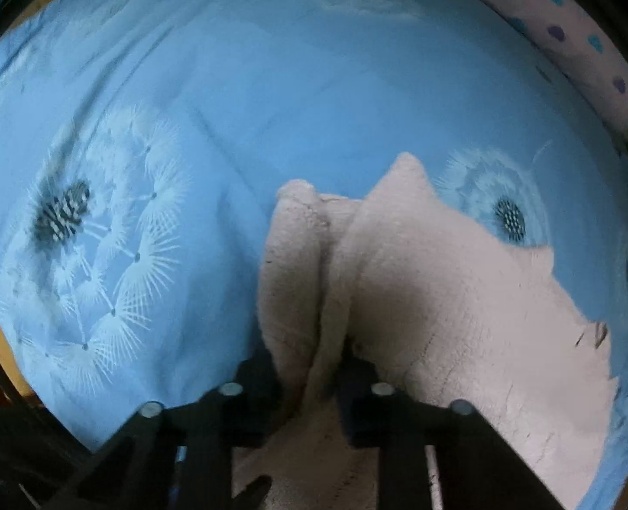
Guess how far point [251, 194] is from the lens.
13.1 centimetres
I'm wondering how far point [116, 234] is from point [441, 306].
17.2 centimetres
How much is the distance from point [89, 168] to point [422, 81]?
25.2 centimetres
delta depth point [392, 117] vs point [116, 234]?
3.7 centimetres
